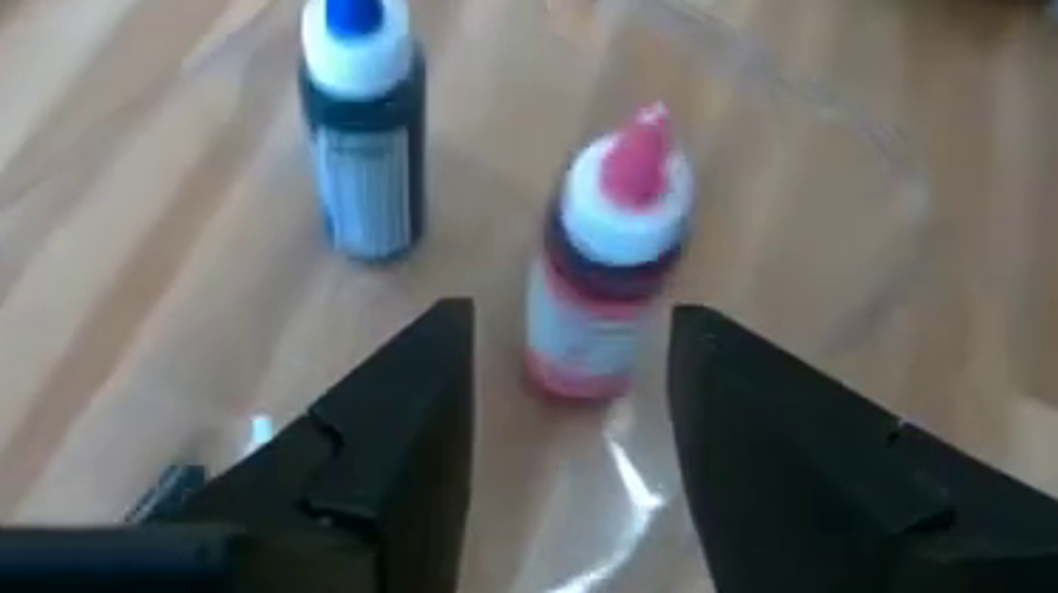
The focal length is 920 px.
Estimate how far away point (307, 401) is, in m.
0.273
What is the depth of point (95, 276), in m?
0.292
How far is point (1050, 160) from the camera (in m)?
0.335
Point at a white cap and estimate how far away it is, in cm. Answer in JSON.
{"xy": [628, 185], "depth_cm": 20.0}
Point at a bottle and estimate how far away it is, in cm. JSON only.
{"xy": [364, 58], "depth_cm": 22.8}
